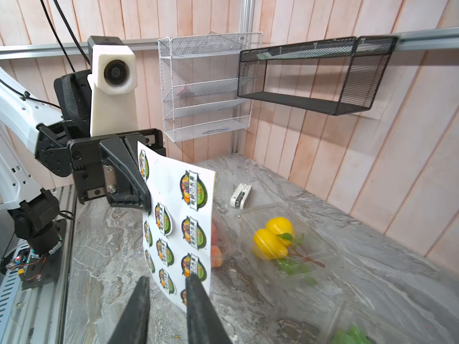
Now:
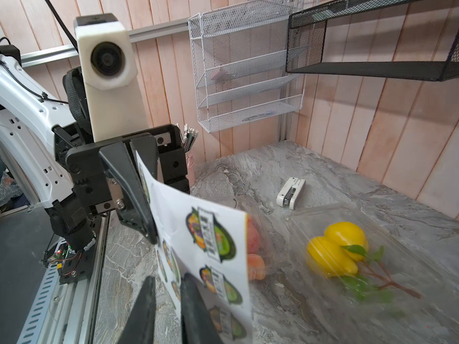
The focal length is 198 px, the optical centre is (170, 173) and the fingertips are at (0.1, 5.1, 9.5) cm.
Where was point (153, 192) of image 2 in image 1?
[155, 167]
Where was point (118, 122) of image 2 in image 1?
[114, 122]
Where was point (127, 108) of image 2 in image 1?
[123, 112]
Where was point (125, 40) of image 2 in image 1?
[132, 61]
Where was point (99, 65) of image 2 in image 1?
[109, 75]
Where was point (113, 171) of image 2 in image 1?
[113, 158]
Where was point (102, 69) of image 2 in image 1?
[111, 79]
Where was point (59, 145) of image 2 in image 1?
[43, 143]
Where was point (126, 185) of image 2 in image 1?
[125, 168]
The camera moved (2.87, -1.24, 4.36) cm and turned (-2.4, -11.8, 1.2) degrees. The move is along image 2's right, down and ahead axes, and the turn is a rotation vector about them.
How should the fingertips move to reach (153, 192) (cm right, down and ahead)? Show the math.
In image 1: (155, 167)
Lens distortion: small
With the camera's turn undone = (155, 167) rotated by (2.4, 11.8, -1.2) degrees = (196, 158)
Disparity in x = 196 - 153 = 43 px
Pixels from centre = 196 - 170 = 26 px
Depth = (focal length * move right - pixels from centre * move ahead) / disparity = (198 * 2.87 - 26 * 4.36) / 43 = (568.26 - 113.36) / 43 = 454.9 / 43 = 10.6 cm
Right of the camera = (x - centre x) * depth / focal length = (153 - 170) * 10.6 / 198 = -0.9 cm
Down from the camera = (y - centre y) * depth / focal length = (192 - 173) * 10.6 / 198 = 1.0 cm
Offset = (right, down, depth) - fingertips = (-0.9, 1.0, 10.6) - (0.1, 5.1, 9.5) = (-1.0, -4.1, 1.1) cm
Between the fingers? no
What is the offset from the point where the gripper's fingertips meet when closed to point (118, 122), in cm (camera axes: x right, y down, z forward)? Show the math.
In image 1: (114, 122)
Lens distortion: small
With the camera's turn undone = (114, 122) rotated by (2.4, 11.8, -1.2) degrees = (155, 116)
Disparity in x = 155 - 118 = 37 px
Pixels from centre = 155 - 170 = -15 px
Depth = (focal length * move right - pixels from centre * move ahead) / disparity = (198 * 2.87 - (-15) * 4.36) / 37 = (568.26 - (-65.4)) / 37 = 633.66 / 37 = 17.1 cm
Right of the camera ~ -4.4 cm
Down from the camera ~ -4.1 cm
Offset = (right, down, depth) - fingertips = (-4.4, -4.1, 17.1) - (0.1, 5.1, 9.5) = (-4.5, -9.2, 7.6) cm
Between the fingers? no
